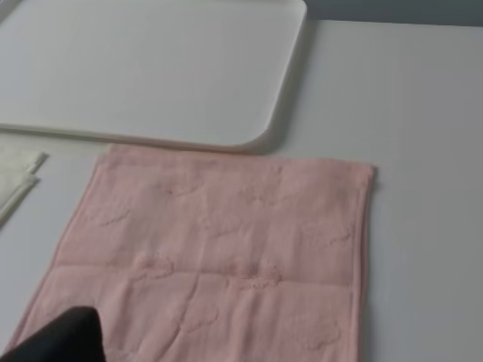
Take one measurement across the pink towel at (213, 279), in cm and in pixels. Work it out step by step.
Real span: about 23.4 cm
Endpoints: (50, 268), (361, 289)
Apparent span = sqrt((361 - 50)^2 + (289 - 268)^2) = 312 px
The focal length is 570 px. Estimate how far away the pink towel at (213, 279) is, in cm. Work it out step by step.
Depth = focal length * real span / apparent span = 570 * 23.4 / 312 = 42.8 cm
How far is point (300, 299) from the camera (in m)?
0.403
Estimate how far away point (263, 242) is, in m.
0.440
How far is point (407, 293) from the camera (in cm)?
40.7
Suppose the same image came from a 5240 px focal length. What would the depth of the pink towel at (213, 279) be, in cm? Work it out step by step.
Depth = focal length * real span / apparent span = 5240 * 23.4 / 312 = 393.0 cm
